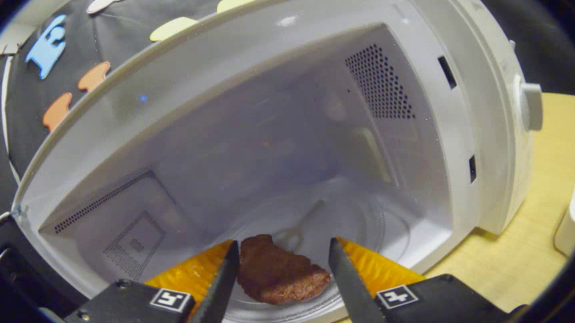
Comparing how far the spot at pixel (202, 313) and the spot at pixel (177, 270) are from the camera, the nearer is the spot at pixel (202, 313).
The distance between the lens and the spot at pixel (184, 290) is 6.9 centimeters.
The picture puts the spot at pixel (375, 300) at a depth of 6.1 centimeters.
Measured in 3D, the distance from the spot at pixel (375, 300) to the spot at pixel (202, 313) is 6.7 centimeters.
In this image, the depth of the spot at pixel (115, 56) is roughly 35.8 centimeters.
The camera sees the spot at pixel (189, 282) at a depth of 7.6 centimeters.
